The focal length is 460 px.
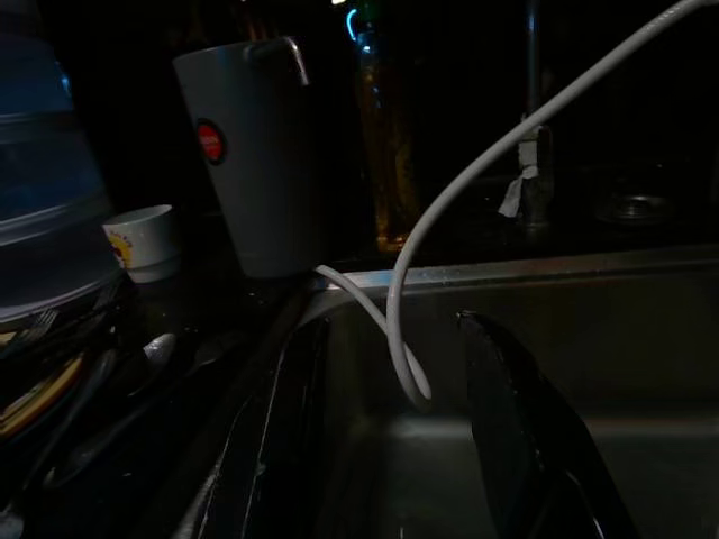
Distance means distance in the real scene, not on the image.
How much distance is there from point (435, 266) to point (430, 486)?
23.2 cm

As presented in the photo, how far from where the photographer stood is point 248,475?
0.063 metres

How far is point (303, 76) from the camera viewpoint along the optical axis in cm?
33.6

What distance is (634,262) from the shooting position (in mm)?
445

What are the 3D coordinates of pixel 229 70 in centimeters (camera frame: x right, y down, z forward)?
(-12.1, -17.6, 41.7)

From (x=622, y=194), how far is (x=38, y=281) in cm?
66.8

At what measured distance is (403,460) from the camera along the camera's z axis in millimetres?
504

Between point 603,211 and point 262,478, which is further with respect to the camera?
point 603,211

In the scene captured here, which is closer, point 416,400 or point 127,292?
point 416,400

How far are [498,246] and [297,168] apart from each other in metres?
0.229

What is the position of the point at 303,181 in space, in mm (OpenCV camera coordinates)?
(-60, -84, 476)

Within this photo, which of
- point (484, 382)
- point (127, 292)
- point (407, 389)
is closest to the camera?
point (484, 382)

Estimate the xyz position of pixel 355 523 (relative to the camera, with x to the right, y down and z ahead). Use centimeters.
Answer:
(-0.5, 25.8, 44.1)

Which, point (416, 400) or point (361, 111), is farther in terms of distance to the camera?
point (361, 111)

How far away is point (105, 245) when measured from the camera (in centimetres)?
56.4

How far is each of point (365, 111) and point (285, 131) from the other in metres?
0.085

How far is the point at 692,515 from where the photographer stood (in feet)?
1.344

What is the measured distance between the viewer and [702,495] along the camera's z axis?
42.3cm

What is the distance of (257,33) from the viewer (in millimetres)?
524

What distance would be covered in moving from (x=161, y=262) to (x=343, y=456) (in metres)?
0.316

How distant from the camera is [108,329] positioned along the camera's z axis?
1.291 ft

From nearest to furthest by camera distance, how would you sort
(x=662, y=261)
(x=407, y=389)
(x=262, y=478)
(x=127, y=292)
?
(x=262, y=478), (x=407, y=389), (x=662, y=261), (x=127, y=292)

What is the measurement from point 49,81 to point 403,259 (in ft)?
1.657
